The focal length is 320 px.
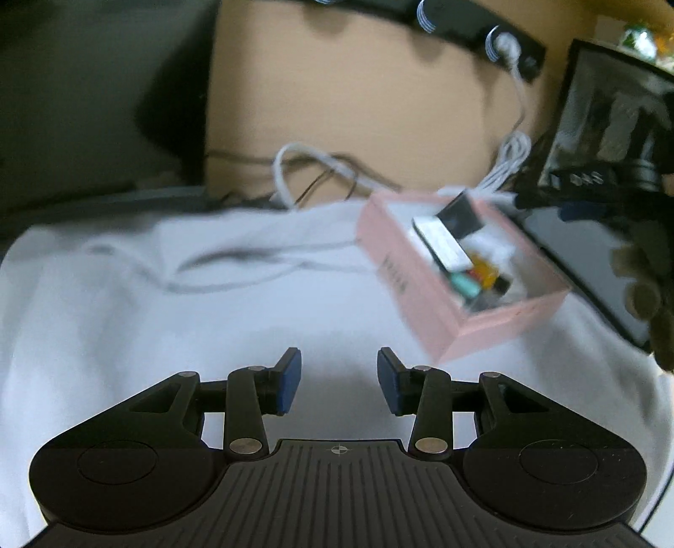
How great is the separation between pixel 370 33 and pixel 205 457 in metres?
0.454

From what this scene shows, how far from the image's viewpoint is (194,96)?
20.1 cm

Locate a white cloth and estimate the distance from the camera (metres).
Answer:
[169, 316], 0.261 metres

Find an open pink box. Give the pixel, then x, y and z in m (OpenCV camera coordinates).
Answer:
(421, 304), at (0.078, 0.025, 0.290)

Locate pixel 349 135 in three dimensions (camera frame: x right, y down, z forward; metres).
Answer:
(0.015, -0.203, 0.417)

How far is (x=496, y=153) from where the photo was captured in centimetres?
51.8

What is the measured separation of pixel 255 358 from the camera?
25.1 centimetres

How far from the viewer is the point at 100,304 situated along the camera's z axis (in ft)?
0.676

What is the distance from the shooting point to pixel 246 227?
294 mm

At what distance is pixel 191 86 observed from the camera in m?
0.195

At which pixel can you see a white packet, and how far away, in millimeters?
[442, 245], 350 millimeters

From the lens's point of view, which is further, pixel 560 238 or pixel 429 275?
pixel 560 238

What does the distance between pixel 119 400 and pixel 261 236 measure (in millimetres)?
202

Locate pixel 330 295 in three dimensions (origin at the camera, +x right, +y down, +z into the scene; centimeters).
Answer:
(-0.9, 1.9, 32.9)

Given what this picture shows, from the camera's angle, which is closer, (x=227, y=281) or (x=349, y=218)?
(x=227, y=281)

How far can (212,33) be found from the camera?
6.92 inches

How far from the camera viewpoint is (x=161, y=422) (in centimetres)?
6.2

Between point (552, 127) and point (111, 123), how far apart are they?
617 mm

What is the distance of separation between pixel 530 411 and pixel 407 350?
8.90 inches

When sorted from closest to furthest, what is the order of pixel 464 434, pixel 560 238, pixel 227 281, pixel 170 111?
pixel 170 111 < pixel 464 434 < pixel 227 281 < pixel 560 238
